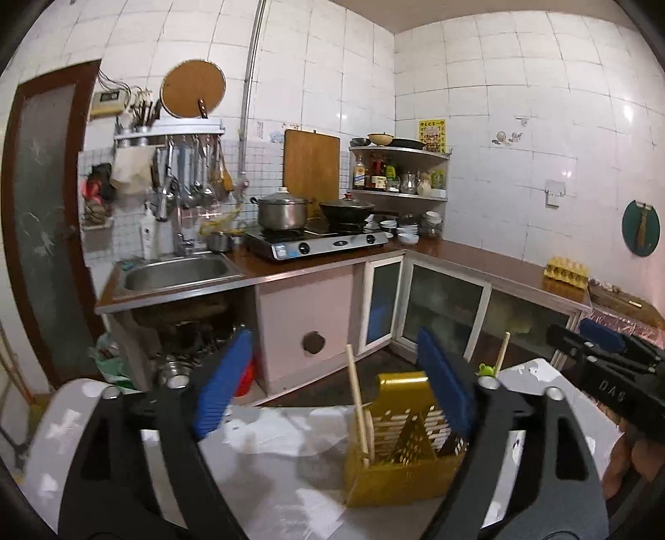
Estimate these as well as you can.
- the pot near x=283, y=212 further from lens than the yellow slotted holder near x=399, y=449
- Yep
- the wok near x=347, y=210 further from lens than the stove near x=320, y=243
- Yep
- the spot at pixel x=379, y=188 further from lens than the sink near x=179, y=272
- Yep
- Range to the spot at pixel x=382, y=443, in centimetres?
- 25.7 centimetres
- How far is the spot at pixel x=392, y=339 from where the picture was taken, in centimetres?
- 164.3 centimetres
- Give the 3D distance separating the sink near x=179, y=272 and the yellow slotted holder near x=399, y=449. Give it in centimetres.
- 100.2 centimetres
